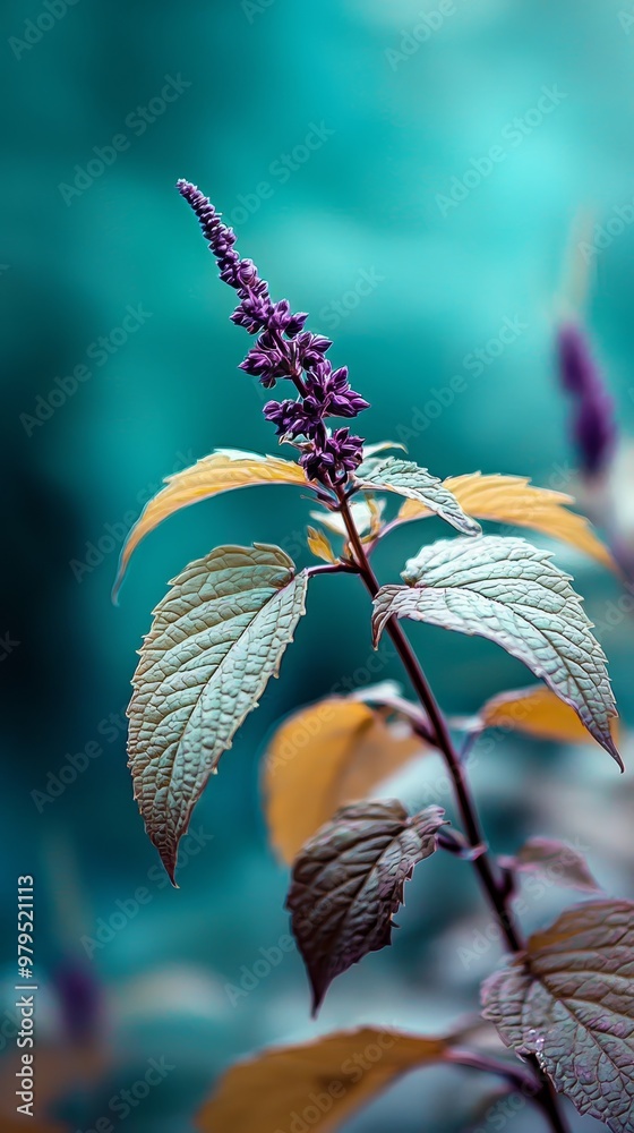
Could you estimate how far the purple-tinted leaf seen at <354, 884> is from the camera?
1) 0.282 m
2) 0.634 m
3) 0.423 m
1)

For this image, is the spot at <300, 818> less than 0.29 m away from the camera?
1) No
2) Yes
1)

Which object lies further away from the lens, the yellow leaf seen at <521, 509> or the leaf seen at <205, 678>?
1) the leaf
2) the yellow leaf
2)

Tell me how far into the scene the purple flower bud seen at <286, 357> sits, measured from the camera.
1) 0.421 m
2) 0.164 m
3) 0.263 m
3)

is the spot at <157, 792> closer than 0.57 m to the camera
1) Yes
2) No
1)

how far away is the spot at <234, 644> from the camera in this shot
1) 0.120 m
2) 1.164 m
3) 0.546 m
4) 0.256 m
4)

Using depth, how far is the purple-tinted leaf seen at <354, 884> from the purple flower bud seen at <286, 357>?
1) 0.132 m
2) 0.064 m
1)

